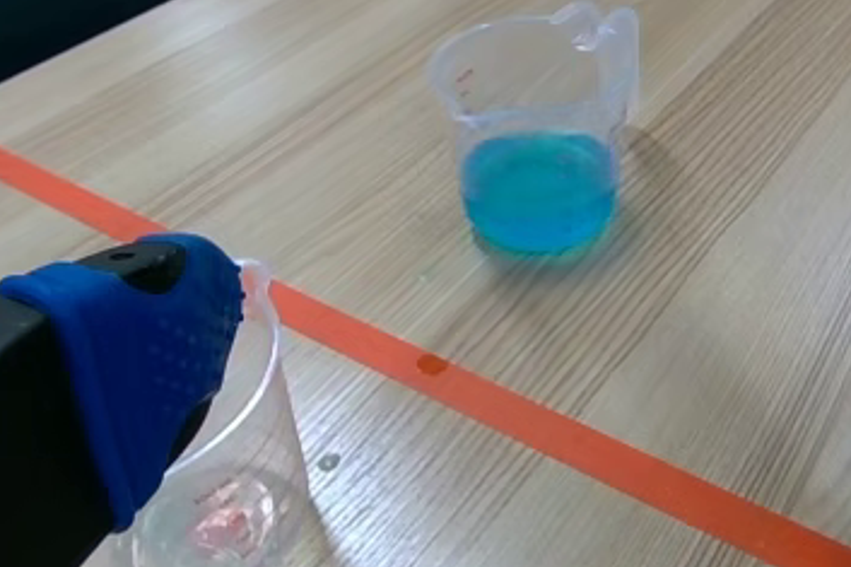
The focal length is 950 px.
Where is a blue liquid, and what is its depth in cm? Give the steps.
Location: (541, 191)
Edges: (464, 193), (615, 193)
Span in pixels = 615 - 464 = 151 px
Physical span: about 7.1 cm
Depth = focal length * physical span / span in pixels = 950 * 7.1 / 151 = 44.7 cm
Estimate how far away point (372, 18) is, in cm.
66.7
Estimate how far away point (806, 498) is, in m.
0.336
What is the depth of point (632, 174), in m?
0.500
